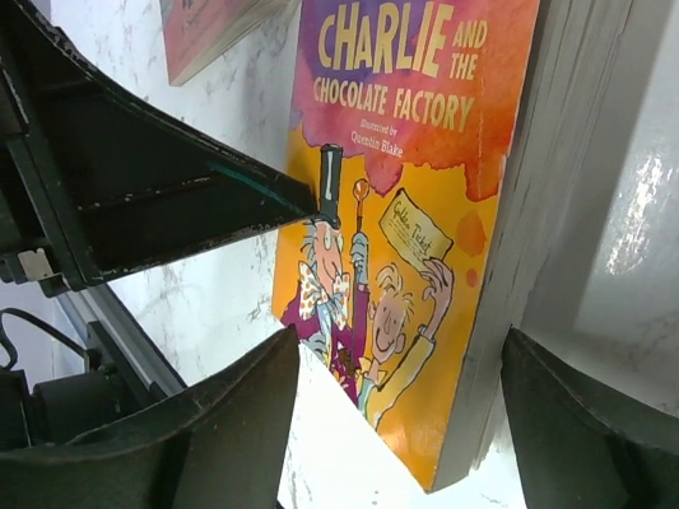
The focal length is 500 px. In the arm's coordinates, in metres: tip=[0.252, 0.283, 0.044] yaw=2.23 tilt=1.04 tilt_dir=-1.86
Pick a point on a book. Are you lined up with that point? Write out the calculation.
Book: at (213, 3)
Spot straight below the gripper: (410, 338)
Gap right in the image: about -0.146 m
Gap up in the image: about 0.147 m
Image right, in the arm's axes = (cos(yaw), sin(yaw)) = (cos(2.23), sin(2.23)) = (-0.612, 0.790)
Image up, in the arm's axes = (-sin(yaw), cos(yaw)) = (-0.790, -0.612)
Move = gap right * image right + gap up * image up = -0.146 * (-0.612, 0.790) + 0.147 * (-0.790, -0.612) = (-0.027, -0.205) m
Target = tip + move = (0.252, 0.283) + (-0.027, -0.205) = (0.225, 0.078) m
Distance to move = sqrt((-0.027)^2 + (-0.205)^2) = 0.207 m
Lined up (within 0.02 m)? 0.207 >= 0.02, so no
